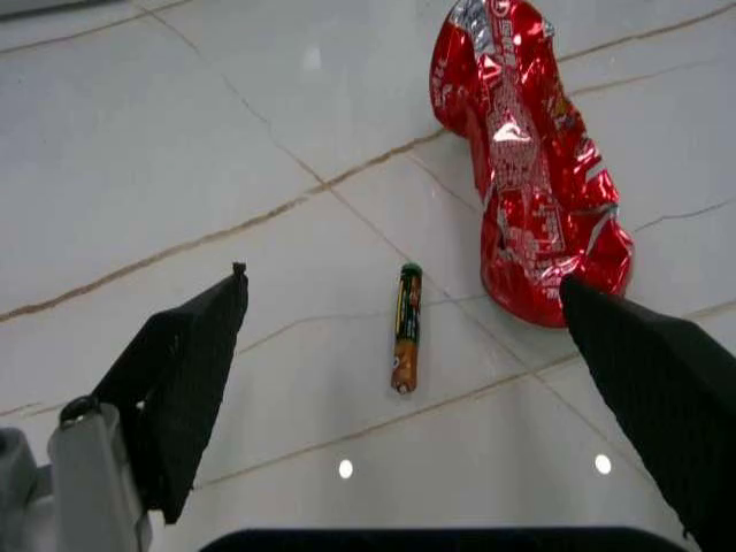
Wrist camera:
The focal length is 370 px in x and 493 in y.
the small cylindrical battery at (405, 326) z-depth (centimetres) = 14.4
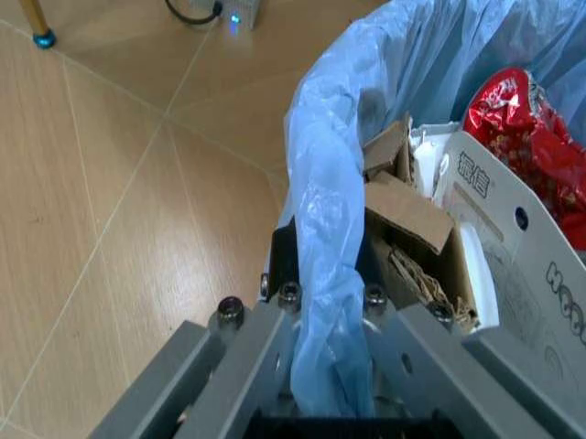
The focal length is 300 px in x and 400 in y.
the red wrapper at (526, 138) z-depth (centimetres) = 12.9
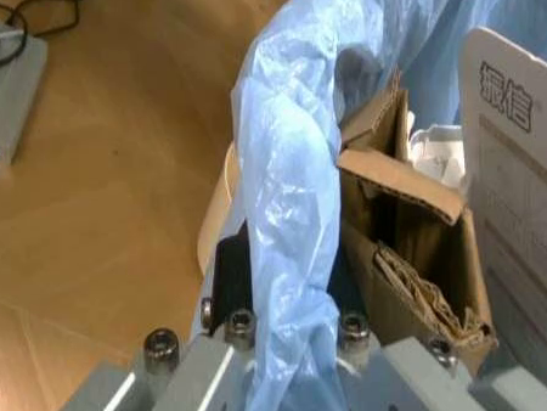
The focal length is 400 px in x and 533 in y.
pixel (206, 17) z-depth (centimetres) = 129.2
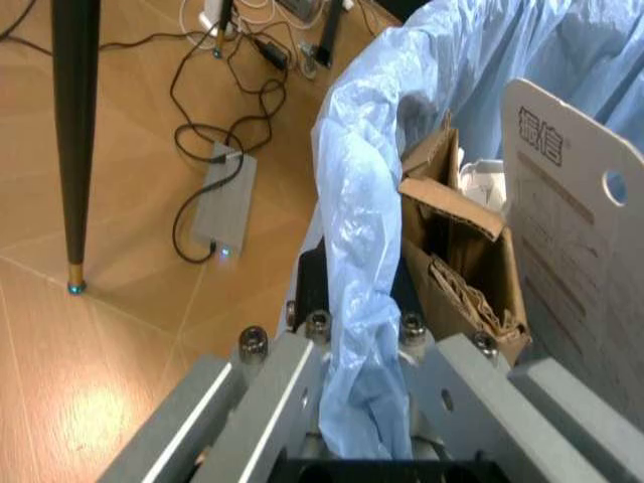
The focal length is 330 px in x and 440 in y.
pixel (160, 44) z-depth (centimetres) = 108.5
